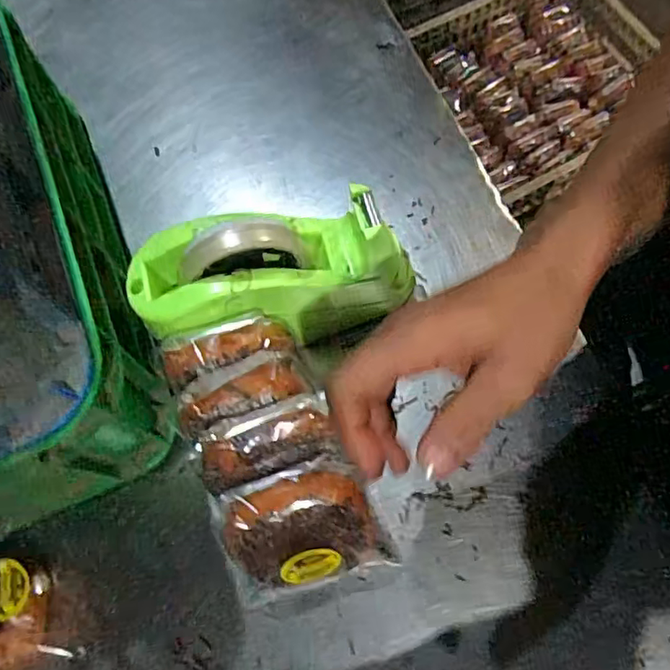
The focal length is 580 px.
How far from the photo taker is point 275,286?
40.1 cm

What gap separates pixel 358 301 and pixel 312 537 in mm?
178

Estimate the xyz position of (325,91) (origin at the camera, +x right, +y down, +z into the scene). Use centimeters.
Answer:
(-0.7, -23.6, 57.9)

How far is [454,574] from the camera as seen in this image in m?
0.403

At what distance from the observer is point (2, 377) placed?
0.315m

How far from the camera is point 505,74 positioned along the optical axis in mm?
1164

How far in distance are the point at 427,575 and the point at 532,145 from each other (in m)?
0.913

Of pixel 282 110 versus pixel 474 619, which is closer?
pixel 474 619

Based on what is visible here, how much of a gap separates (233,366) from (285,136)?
267 mm

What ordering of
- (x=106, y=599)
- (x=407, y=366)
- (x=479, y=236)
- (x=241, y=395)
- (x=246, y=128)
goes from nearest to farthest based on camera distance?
(x=407, y=366) → (x=241, y=395) → (x=106, y=599) → (x=479, y=236) → (x=246, y=128)

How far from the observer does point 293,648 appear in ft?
1.312

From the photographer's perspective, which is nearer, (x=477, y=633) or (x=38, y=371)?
(x=38, y=371)

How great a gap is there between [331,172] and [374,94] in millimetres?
98

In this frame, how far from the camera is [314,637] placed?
39.9cm

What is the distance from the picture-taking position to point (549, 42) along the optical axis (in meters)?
1.186

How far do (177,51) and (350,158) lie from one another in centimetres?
22.3

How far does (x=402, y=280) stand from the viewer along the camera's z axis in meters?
0.448

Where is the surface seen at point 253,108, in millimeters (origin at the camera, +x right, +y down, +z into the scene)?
(-75, -214, 569)

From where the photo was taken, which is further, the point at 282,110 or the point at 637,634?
the point at 282,110

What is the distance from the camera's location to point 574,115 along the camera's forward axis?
1098mm

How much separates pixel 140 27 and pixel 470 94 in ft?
2.339

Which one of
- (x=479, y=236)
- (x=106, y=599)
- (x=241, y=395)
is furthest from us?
(x=479, y=236)

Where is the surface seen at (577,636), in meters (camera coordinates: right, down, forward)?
(0.173, 0.214, 0.387)
